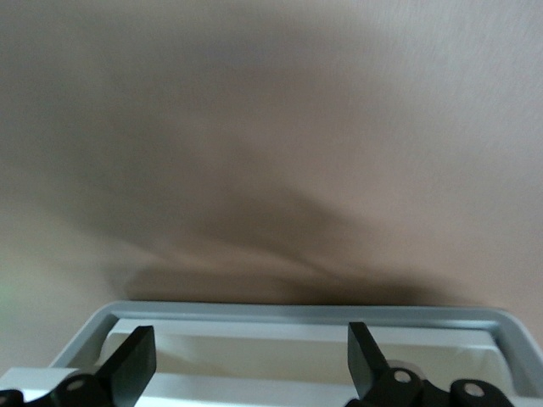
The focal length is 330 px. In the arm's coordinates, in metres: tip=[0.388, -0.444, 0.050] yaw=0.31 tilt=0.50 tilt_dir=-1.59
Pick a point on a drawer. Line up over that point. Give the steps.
Drawer: pixel (296, 315)
Where the gripper would land: (271, 262)
Offset right in the picture ≈ 0.018 m
Offset up in the picture ≈ -0.030 m
Picture right, in the arm's axes = (cos(yaw), sin(yaw)) = (cos(0.31), sin(0.31)) = (0.952, 0.305)
Picture up, in the arm's axes = (-sin(yaw), cos(yaw)) = (-0.305, 0.952)
Move = offset right × picture right + offset up × picture up = 0.018 × (0.952, 0.305) + (-0.030) × (-0.305, 0.952) = (0.026, -0.023) m
Goal = tip + move = (0.388, -0.444) + (0.026, -0.023) = (0.414, -0.467) m
Length of the move = √(0.026² + (-0.023)²) = 0.035 m
Lined up before moving (within 0.02 m)? 0.035 ≥ 0.02, so no
